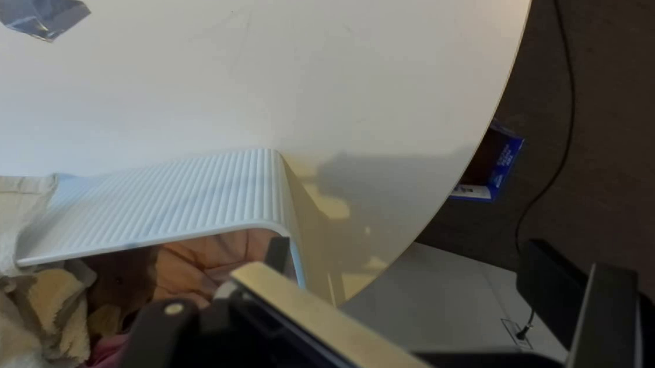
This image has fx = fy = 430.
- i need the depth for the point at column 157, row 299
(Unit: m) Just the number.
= 0.401
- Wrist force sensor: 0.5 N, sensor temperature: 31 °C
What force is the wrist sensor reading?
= The wrist force sensor reads 0.5 N.
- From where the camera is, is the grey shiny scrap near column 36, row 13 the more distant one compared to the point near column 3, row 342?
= yep
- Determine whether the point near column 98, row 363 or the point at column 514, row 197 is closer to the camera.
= point near column 98, row 363
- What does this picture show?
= A robot gripper's view of a white table with a curved edge, holding a ribbed white container with cloths in it, above a dark floor.
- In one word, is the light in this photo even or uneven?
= Uneven
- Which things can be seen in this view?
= There is a white table, a ribbed white container, some cloths, a shiny silver scrap, a blue box, a black cable and parts of a gripper.
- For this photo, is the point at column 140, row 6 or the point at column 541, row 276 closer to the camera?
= point at column 541, row 276
